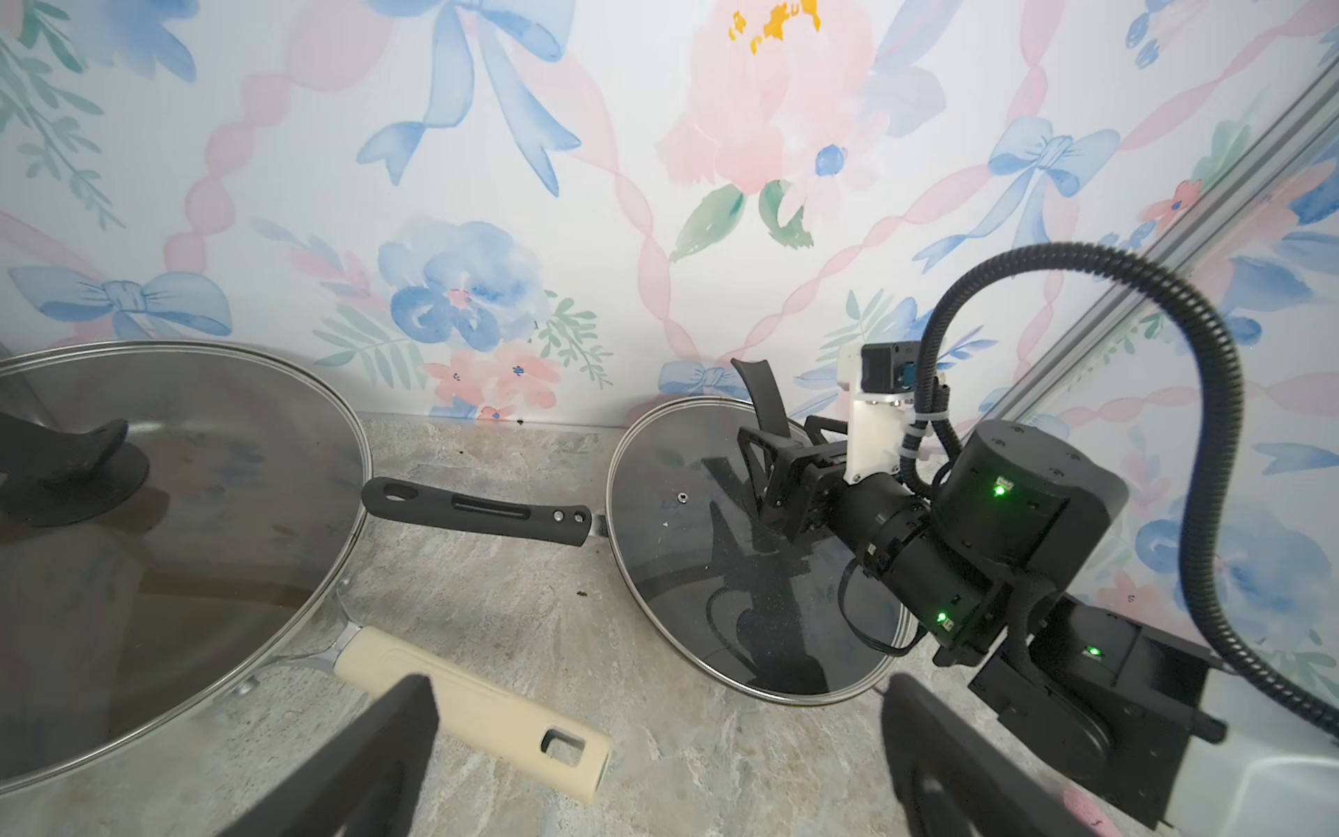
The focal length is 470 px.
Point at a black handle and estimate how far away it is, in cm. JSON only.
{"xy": [402, 501], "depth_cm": 33.3}
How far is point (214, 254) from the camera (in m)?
0.398
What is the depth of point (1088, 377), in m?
0.671
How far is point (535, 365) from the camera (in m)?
0.539
